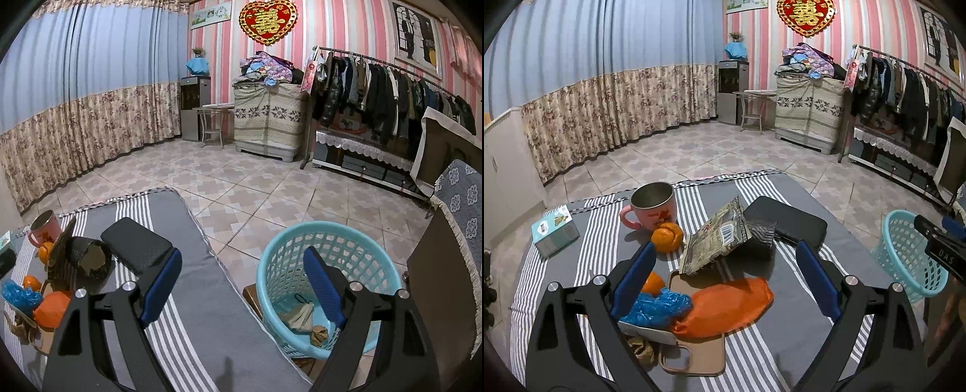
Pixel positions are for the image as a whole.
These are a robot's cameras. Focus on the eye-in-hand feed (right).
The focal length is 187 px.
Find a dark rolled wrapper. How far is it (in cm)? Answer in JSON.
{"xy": [762, 233], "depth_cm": 24.1}
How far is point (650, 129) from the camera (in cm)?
231.5
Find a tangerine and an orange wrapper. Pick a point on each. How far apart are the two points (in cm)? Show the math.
Tangerine: pixel (666, 236), depth ≈ 26.3 cm
Orange wrapper: pixel (725, 305), depth ≈ 19.4 cm
Gap across the image ≈ 11.1 cm
Depth gap = 26.3 − 19.4 = 6.9 cm
Total distance = √(gap across the image² + depth gap²) = √(11.1² + 6.9²) = 13.1 cm
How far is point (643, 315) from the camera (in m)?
0.143
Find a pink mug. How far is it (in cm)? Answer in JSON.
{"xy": [652, 208], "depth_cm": 27.1}
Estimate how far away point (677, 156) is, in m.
1.781
